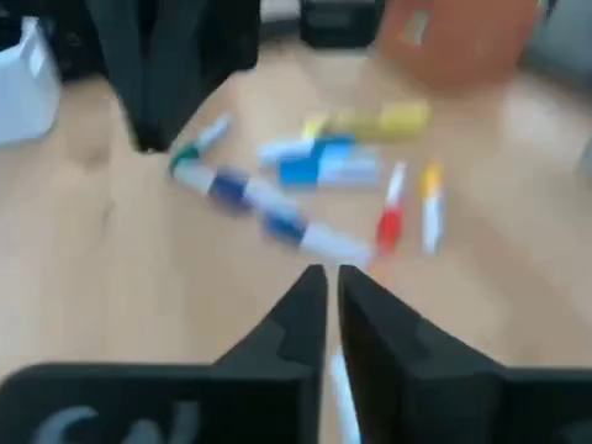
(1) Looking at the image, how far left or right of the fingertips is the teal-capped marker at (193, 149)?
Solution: Left: 106 millimeters.
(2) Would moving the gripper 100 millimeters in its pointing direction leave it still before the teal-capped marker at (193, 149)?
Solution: Yes.
